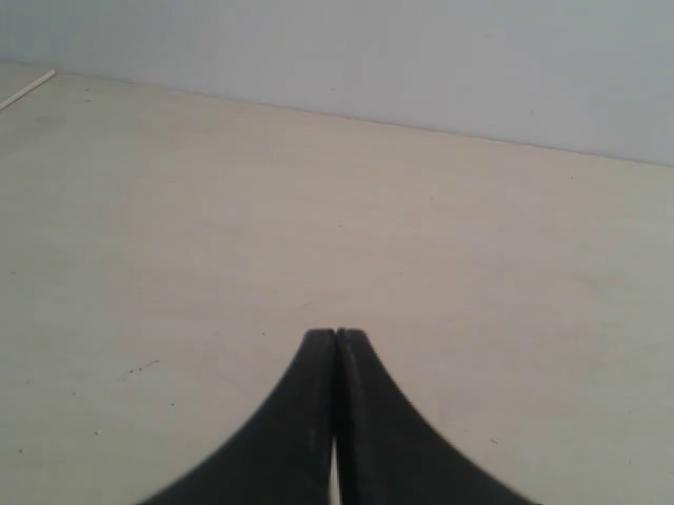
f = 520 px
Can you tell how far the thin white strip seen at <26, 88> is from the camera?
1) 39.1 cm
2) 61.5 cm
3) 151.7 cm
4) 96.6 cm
2) 61.5 cm
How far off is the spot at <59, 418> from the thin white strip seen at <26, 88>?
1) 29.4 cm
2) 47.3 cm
2) 47.3 cm
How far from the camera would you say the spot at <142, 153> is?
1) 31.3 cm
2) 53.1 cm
2) 53.1 cm
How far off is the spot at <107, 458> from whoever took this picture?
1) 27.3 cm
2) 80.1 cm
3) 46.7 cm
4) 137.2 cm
1) 27.3 cm
